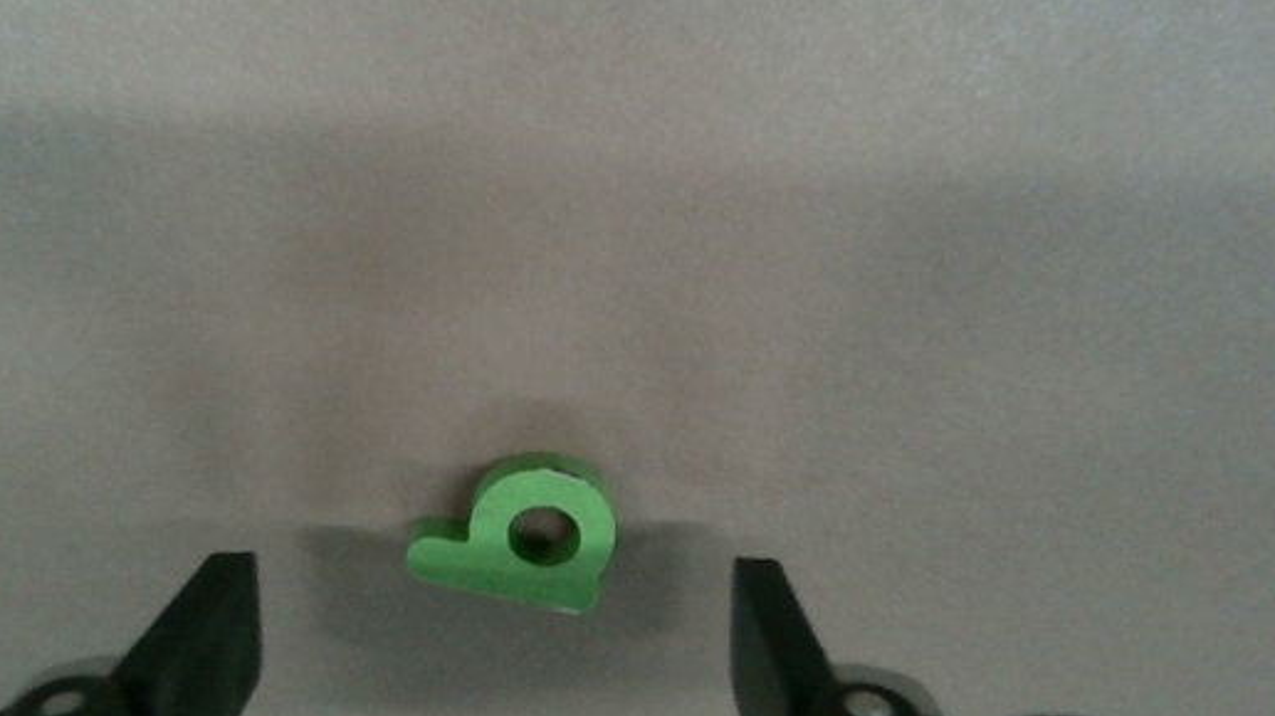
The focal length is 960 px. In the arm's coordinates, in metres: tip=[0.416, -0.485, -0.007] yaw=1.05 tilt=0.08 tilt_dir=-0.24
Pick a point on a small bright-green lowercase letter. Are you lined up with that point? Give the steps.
Small bright-green lowercase letter: at (525, 539)
Spot straight below the gripper: (494, 618)
Offset right in the picture ≈ 0.006 m
Offset up in the picture ≈ 0.016 m
Picture right, in the arm's axes = (cos(yaw), sin(yaw)) = (cos(1.05), sin(1.05)) = (0.498, 0.867)
Picture up, in the arm's axes = (-sin(yaw), cos(yaw)) = (-0.867, 0.498)
Move = offset right × picture right + offset up × picture up = 0.006 × (0.498, 0.867) + 0.016 × (-0.867, 0.498) = (-0.011, 0.013) m
Goal = tip + move = (0.416, -0.485) + (-0.011, 0.013) = (0.405, -0.472) m
Length of the move = √((-0.011)² + 0.013²) = 0.017 m
Lined up (within 0.02 m)? 0.017 < 0.02, so yes
